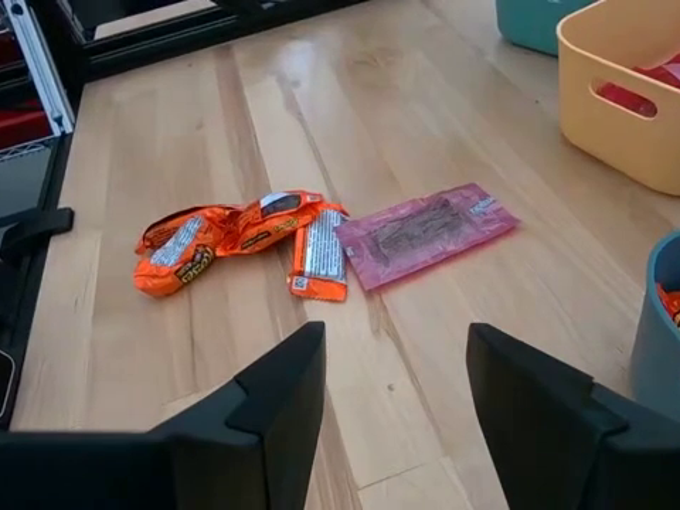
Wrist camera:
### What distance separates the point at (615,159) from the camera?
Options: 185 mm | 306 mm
306 mm

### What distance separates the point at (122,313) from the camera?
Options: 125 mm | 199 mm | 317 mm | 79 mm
317 mm

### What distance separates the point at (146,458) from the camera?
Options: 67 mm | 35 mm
35 mm

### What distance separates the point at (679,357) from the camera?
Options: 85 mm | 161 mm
161 mm

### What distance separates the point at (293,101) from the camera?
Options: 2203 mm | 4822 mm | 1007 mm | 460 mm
460 mm

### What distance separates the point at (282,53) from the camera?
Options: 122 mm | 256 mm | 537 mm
537 mm

